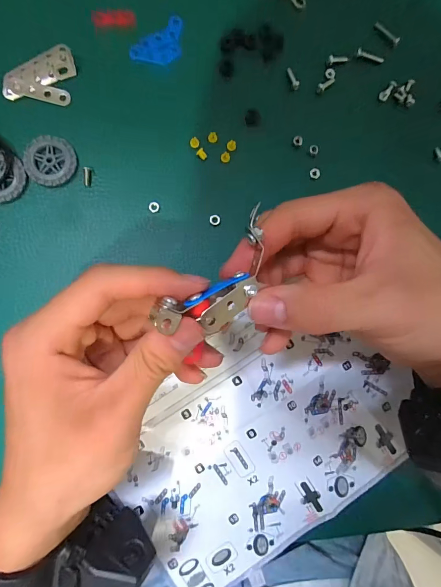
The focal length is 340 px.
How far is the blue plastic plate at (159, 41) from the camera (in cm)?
24.2
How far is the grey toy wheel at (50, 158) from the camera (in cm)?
23.0
